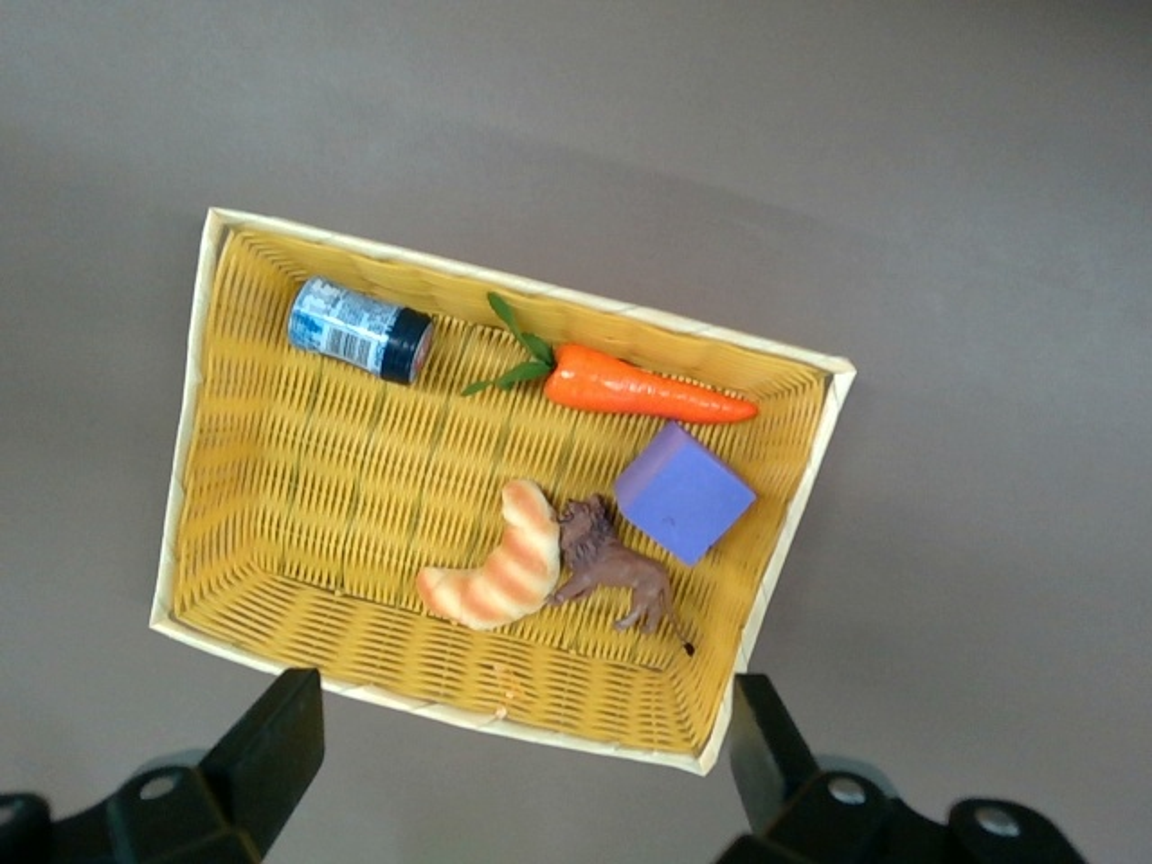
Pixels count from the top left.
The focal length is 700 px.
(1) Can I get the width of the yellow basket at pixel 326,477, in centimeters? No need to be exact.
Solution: Approx. 38cm.
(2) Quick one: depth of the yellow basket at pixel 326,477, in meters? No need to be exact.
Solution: Approx. 0.49m.
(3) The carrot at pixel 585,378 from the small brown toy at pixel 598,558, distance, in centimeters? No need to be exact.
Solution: Approx. 12cm.
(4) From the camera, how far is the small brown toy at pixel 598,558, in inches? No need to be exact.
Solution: Approx. 18in.
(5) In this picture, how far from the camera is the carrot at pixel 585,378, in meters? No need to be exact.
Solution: Approx. 0.44m.
